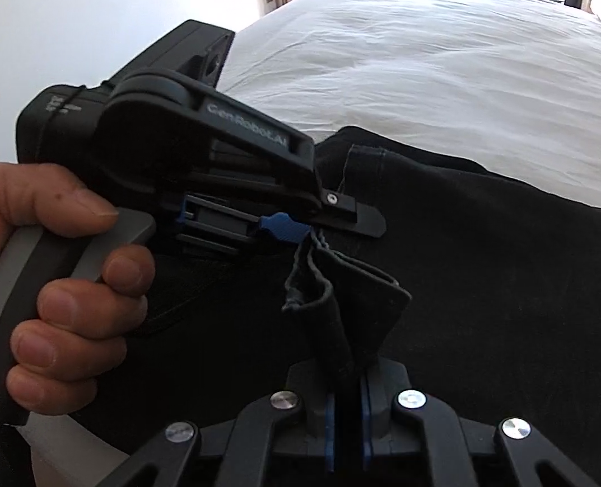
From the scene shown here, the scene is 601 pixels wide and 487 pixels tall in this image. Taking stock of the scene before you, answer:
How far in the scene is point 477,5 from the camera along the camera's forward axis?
0.720 metres

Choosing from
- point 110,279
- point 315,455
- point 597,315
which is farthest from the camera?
point 597,315

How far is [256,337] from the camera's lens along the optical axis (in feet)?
0.686

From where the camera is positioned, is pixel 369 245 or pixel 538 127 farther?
pixel 538 127

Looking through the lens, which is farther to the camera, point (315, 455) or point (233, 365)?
point (233, 365)

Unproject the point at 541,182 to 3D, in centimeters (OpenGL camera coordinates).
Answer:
(22.4, 5.8, -26.1)

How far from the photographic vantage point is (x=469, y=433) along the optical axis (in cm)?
6.5

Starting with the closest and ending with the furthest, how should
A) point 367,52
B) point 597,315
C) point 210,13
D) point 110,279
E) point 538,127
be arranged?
point 110,279
point 597,315
point 538,127
point 367,52
point 210,13

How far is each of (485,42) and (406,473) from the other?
0.702 metres

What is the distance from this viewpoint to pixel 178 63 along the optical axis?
0.579ft

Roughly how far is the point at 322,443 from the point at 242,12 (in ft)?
7.060

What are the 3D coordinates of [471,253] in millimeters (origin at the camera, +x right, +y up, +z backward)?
(119, -7, -219)

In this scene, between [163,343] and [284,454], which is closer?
[284,454]

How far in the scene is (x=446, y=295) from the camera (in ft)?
0.672

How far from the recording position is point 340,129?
0.314m

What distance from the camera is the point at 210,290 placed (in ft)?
0.765

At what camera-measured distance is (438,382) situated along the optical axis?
0.171 m

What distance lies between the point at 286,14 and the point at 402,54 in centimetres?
39.1

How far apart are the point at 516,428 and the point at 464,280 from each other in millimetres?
160

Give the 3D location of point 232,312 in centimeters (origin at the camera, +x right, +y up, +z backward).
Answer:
(-4.6, -4.5, -22.2)

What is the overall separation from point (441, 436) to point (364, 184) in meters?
0.215

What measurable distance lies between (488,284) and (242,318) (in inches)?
6.49

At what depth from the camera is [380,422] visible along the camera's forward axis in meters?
0.074
